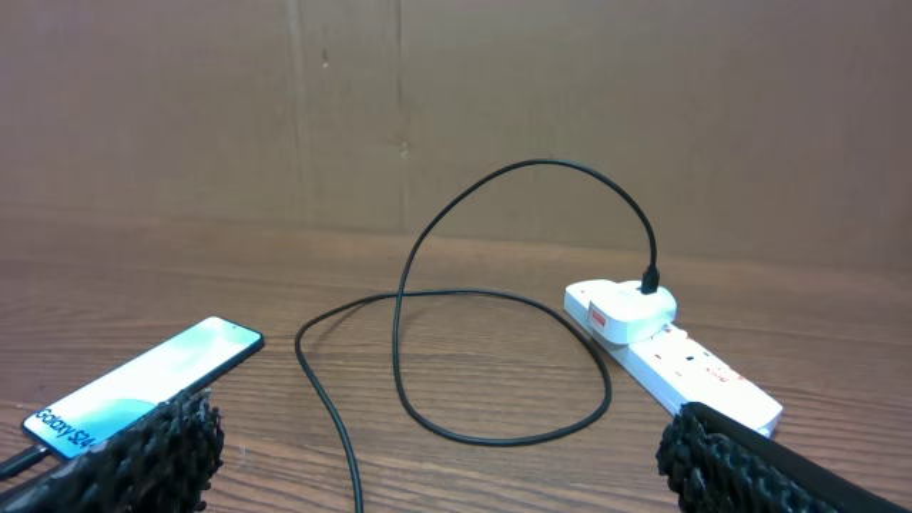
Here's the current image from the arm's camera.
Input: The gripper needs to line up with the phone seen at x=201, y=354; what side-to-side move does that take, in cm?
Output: Left: 21.6 centimetres
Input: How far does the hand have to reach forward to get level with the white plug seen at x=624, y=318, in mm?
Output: 245 millimetres
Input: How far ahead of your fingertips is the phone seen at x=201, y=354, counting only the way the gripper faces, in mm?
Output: 249 millimetres
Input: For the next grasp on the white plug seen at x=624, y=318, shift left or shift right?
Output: Right
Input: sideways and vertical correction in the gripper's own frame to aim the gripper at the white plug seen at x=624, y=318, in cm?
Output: Right: 13.7 centimetres, down: 12.9 centimetres
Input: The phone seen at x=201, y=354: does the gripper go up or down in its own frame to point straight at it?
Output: Down
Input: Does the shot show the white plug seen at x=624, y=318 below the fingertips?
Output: No
